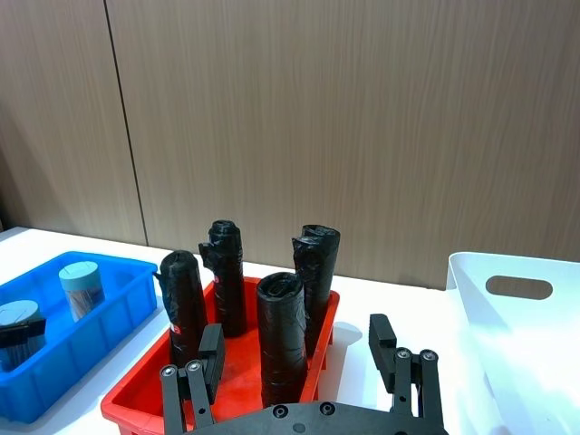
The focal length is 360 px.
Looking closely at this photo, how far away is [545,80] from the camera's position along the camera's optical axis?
1.477ft

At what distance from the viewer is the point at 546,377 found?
41.9cm

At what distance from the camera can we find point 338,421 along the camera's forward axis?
0.341 ft

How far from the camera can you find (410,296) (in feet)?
1.898

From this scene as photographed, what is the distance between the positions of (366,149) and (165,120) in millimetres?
362

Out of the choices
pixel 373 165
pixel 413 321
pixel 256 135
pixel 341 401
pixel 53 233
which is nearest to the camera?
pixel 341 401

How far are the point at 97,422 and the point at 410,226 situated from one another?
48.9cm

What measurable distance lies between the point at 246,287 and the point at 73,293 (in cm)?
23.8

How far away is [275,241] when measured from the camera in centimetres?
66.2

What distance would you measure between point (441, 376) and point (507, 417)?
2.86 inches

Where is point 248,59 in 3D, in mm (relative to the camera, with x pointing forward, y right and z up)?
(559, -63, 250)

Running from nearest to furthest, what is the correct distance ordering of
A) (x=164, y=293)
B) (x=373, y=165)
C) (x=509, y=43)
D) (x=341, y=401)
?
1. (x=164, y=293)
2. (x=341, y=401)
3. (x=509, y=43)
4. (x=373, y=165)

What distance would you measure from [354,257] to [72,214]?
62.8 cm

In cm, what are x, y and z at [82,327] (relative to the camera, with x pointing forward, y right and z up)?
(40.9, -23.9, -12.7)

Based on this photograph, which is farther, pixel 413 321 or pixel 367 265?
pixel 367 265

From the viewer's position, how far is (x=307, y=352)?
44.2 cm

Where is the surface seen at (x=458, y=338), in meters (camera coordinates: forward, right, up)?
(0.371, 0.178, -0.126)

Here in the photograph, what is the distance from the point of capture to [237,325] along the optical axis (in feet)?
1.585

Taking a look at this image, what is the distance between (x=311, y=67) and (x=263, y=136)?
13.3 centimetres

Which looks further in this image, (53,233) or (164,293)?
(53,233)

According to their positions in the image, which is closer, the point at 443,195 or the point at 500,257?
the point at 500,257

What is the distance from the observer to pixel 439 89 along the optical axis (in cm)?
49.2

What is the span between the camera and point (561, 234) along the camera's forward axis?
0.507 m
